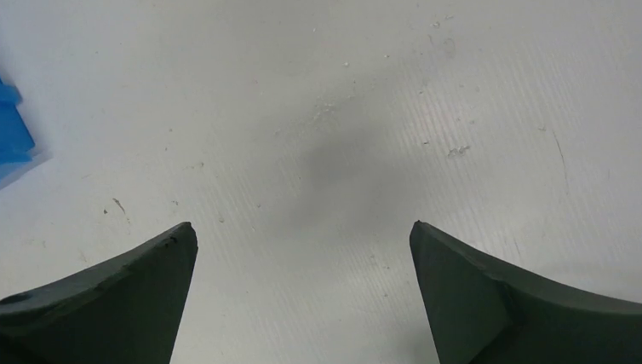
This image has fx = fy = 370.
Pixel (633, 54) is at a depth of 25.7 cm.
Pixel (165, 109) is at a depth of 30.7 cm.
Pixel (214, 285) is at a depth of 32.1 cm.
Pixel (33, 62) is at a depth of 31.9 cm.
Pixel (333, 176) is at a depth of 29.5 cm.
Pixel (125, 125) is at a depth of 31.4 cm.
